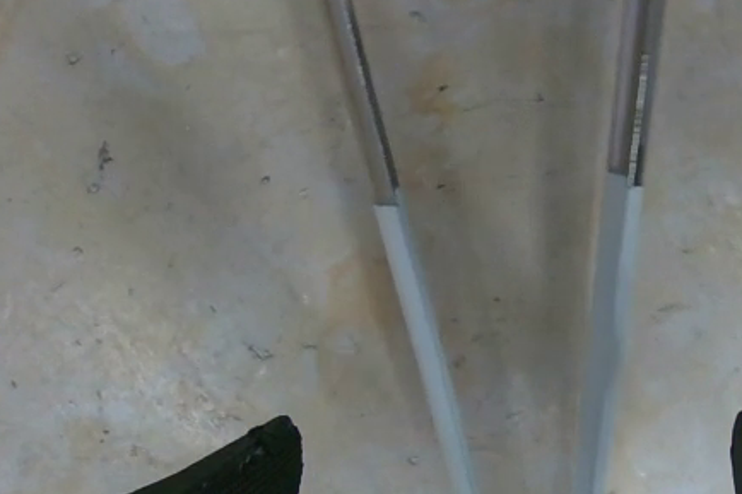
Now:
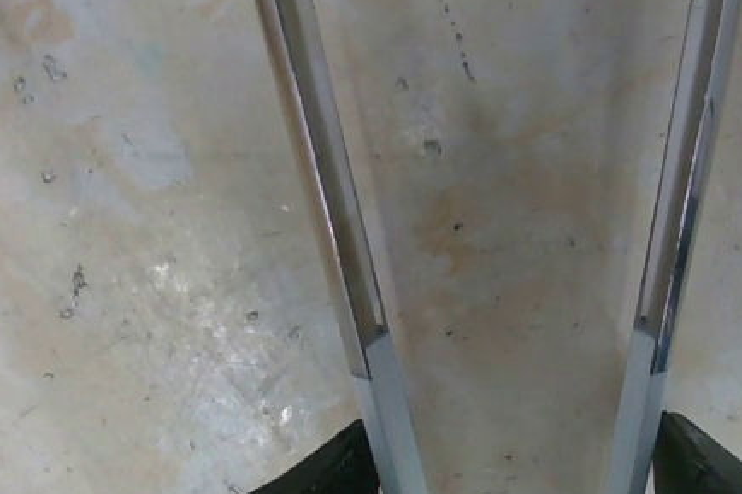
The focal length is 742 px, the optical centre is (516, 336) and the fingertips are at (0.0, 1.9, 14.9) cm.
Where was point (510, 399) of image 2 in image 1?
[495, 244]
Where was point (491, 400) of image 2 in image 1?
[478, 247]
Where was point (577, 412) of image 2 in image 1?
[554, 254]
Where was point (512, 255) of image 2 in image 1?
[490, 112]
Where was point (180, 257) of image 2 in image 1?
[196, 129]
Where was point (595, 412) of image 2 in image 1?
[571, 253]
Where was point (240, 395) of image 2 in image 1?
[256, 257]
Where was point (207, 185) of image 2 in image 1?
[219, 60]
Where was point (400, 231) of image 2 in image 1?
[393, 94]
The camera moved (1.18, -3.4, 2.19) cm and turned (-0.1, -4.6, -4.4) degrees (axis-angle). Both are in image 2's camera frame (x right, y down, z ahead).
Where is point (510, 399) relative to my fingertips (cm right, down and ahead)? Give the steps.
Match in image 1: (495, 244)
Lens distortion: small
Corrected for the turn = (495, 244) rotated by (0.1, 4.6, 4.4) degrees = (562, 244)
Disparity in y = 244 - 399 = -155 px
Pixels from centre = 244 - 336 = -92 px
Depth = (focal length × move down - pixels from centre × move ahead) / disparity = (742 × (-3.4) - (-92) × 2.19) / (-155) = (-2522.8 - (-201.48)) / (-155) = -2321.32 / (-155) = 15.0 cm
Right of the camera = (x - centre x) × depth / focal length = (510 - 516) × 15.0 / 742 = -0.1 cm
Down from the camera = (y - centre y) × depth / focal length = (399 - 336) × 15.0 / 742 = 1.3 cm
Offset = (right, down, depth) - fingertips = (-0.1, 1.3, 15.0) - (0.0, 1.9, 14.9) = (-0.1, -0.6, 0.1) cm
Between the fingers? maybe
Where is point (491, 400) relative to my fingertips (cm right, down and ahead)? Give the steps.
Match in image 1: (478, 247)
Lens distortion: small
Corrected for the turn = (478, 247) rotated by (0.1, 4.6, 4.4) degrees = (545, 245)
Disparity in y = 245 - 400 = -155 px
Pixels from centre = 245 - 336 = -91 px
Depth = (focal length × move down - pixels from centre × move ahead) / disparity = (742 × (-3.4) - (-91) × 2.19) / (-155) = (-2522.8 - (-199.29)) / (-155) = -2323.51 / (-155) = 15.0 cm
Right of the camera = (x - centre x) × depth / focal length = (491 - 516) × 15.0 / 742 = -0.5 cm
Down from the camera = (y - centre y) × depth / focal length = (400 - 336) × 15.0 / 742 = 1.3 cm
Offset = (right, down, depth) - fingertips = (-0.5, 1.3, 15.0) - (0.0, 1.9, 14.9) = (-0.5, -0.6, 0.1) cm
Between the fingers? maybe
